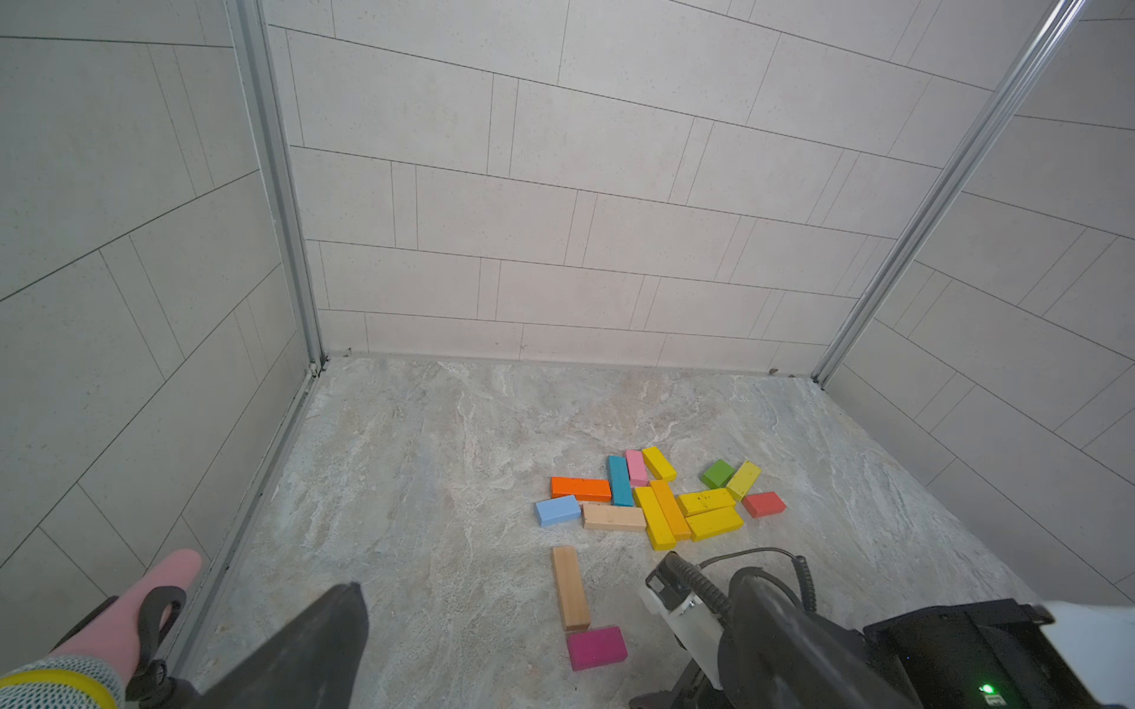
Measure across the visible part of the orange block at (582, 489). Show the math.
True span ≈ 9.0 cm
Edge pixels: (550, 487), (611, 491)
Span in the image = √((611 - 550)² + (491 - 487)²) = 61 px
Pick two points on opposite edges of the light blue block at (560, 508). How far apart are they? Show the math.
True span ≈ 6.0 cm
Edge pixels: (537, 515), (579, 504)
Span in the image = √((579 - 537)² + (515 - 504)²) = 43 px
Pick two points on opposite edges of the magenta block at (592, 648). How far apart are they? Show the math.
True span ≈ 6.0 cm
Edge pixels: (569, 653), (624, 642)
Span in the image = √((624 - 569)² + (653 - 642)²) = 56 px
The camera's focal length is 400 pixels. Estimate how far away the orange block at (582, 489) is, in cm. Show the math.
Distance = focal length · true span / span in the image = 400 · 9.0 / 61 = 59.0 cm
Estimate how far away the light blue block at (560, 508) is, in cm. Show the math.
Distance = focal length · true span / span in the image = 400 · 6.0 / 43 = 55.8 cm
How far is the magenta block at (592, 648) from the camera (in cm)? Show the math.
Distance = focal length · true span / span in the image = 400 · 6.0 / 56 = 42.9 cm
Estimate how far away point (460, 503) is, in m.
0.52
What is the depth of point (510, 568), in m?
0.47
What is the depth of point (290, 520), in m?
0.47
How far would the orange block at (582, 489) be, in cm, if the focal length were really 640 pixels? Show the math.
Distance = focal length · true span / span in the image = 640 · 9.0 / 61 = 94.4 cm
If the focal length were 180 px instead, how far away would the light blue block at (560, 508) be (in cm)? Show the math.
Distance = focal length · true span / span in the image = 180 · 6.0 / 43 = 25.1 cm
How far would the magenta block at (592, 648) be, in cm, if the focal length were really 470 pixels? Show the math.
Distance = focal length · true span / span in the image = 470 · 6.0 / 56 = 50.4 cm
